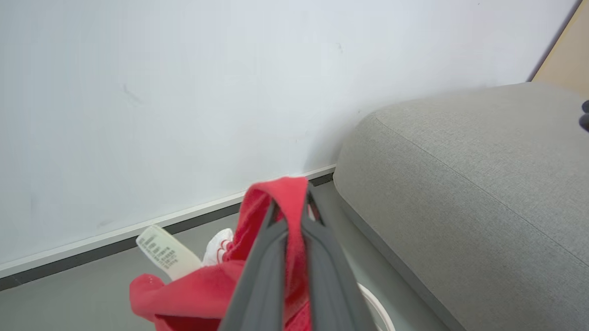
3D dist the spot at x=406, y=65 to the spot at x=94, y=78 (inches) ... 29.2
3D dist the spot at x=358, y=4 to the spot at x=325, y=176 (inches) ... 19.1
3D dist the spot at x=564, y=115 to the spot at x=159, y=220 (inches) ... 39.7
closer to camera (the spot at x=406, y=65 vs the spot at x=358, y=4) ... spot at x=358, y=4
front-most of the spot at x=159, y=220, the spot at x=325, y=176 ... spot at x=159, y=220
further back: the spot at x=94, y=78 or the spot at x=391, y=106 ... spot at x=391, y=106
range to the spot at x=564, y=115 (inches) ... 23.0
